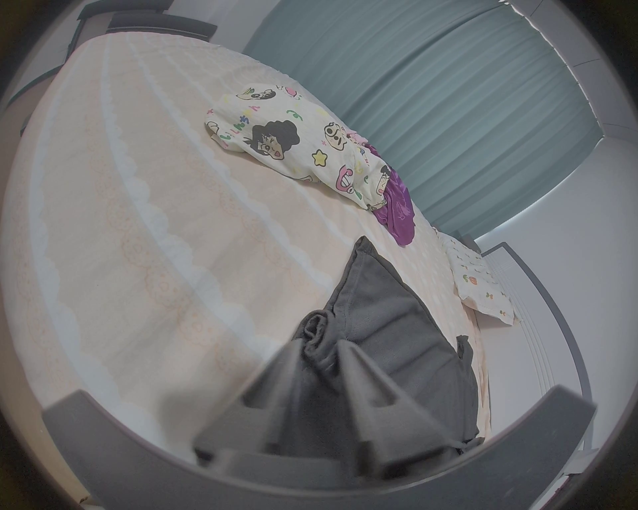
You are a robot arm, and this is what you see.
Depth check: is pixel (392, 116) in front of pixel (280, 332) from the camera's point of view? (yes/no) No
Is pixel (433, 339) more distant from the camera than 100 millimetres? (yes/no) Yes
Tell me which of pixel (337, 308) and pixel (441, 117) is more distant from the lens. Pixel (441, 117)
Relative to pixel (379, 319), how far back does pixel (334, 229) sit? About 38 millimetres
